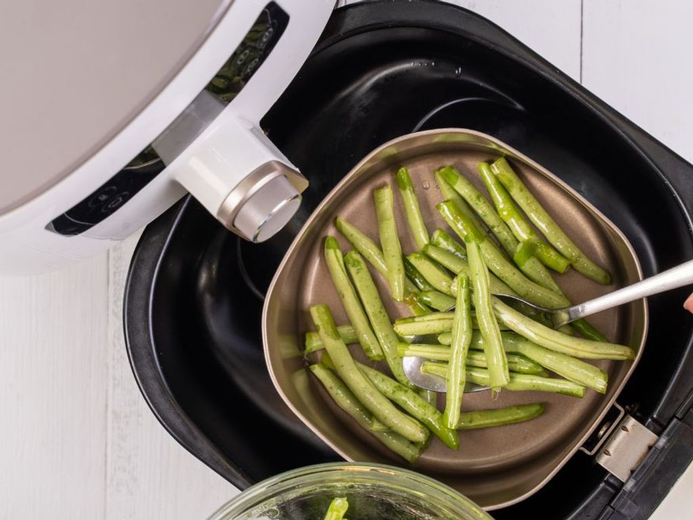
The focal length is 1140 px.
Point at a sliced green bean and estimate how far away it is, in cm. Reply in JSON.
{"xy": [514, 380], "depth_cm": 53.2}
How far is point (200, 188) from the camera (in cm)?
46.6
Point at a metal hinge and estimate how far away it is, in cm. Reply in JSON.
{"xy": [626, 448], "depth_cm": 49.5}
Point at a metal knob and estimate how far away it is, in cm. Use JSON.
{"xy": [267, 209], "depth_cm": 47.1}
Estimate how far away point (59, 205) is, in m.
0.435
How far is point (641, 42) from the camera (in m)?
0.583
